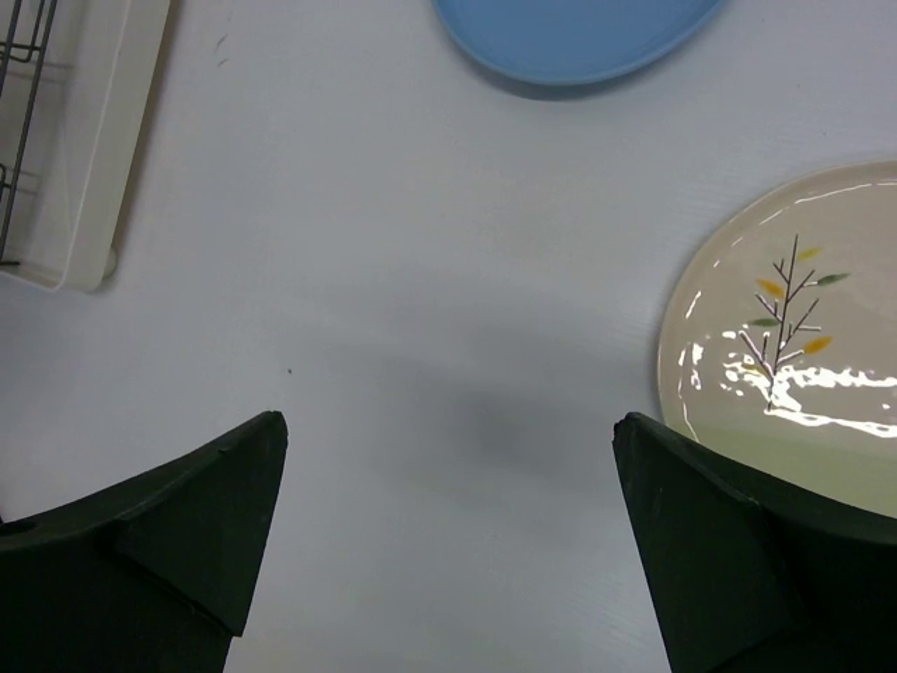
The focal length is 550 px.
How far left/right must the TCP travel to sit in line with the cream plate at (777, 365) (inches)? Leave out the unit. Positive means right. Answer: 6.8
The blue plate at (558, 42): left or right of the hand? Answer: right
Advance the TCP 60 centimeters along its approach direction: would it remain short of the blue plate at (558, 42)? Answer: No
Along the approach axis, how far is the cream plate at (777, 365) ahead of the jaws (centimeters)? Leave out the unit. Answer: 9.9
